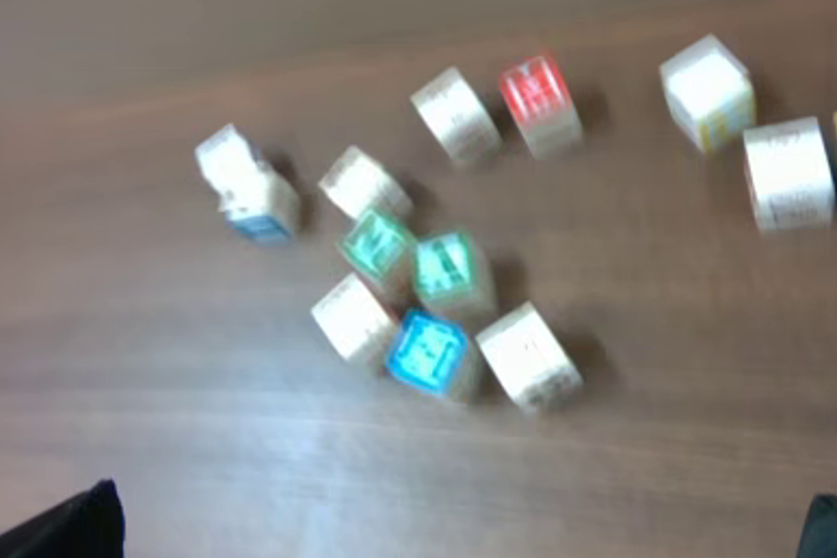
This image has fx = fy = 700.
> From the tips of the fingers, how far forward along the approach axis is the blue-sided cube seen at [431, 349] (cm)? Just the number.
20.7
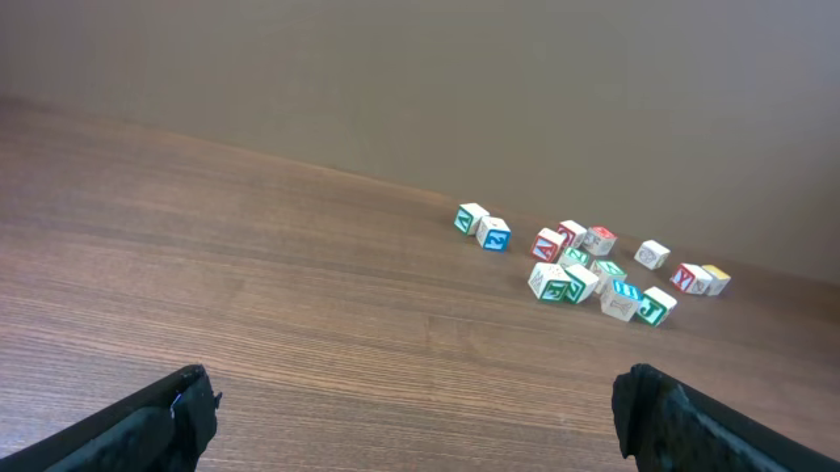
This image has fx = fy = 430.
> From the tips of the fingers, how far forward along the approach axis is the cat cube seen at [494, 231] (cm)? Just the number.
39.4
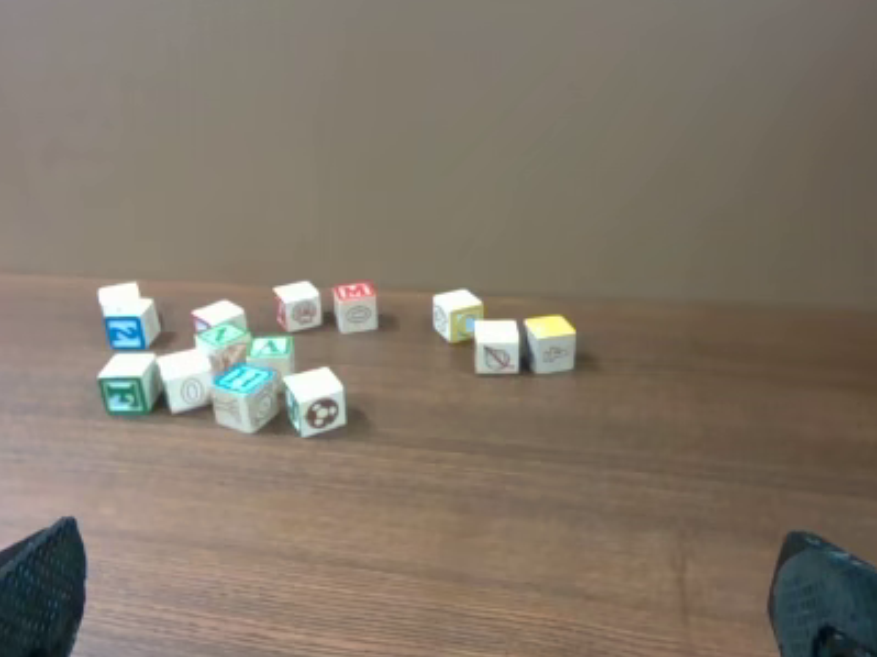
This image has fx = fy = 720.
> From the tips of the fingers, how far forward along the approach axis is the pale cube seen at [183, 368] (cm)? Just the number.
33.5
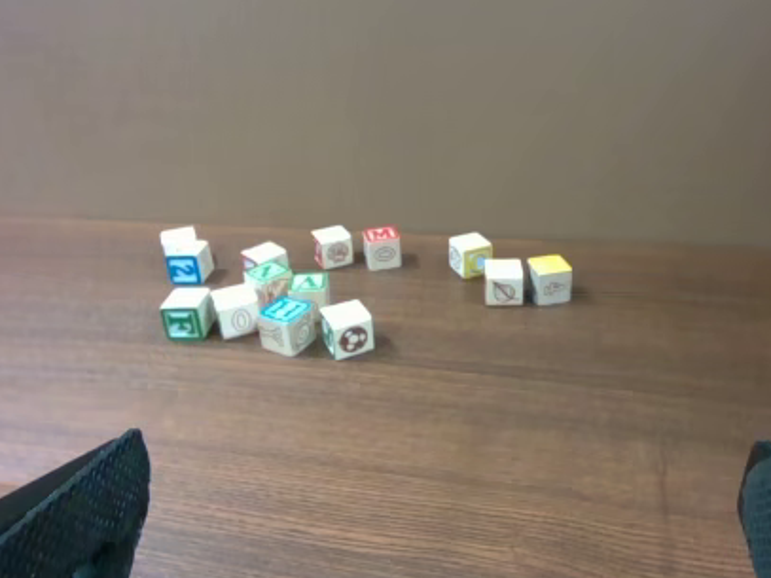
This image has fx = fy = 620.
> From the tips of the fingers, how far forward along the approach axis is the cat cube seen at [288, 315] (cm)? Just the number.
31.3
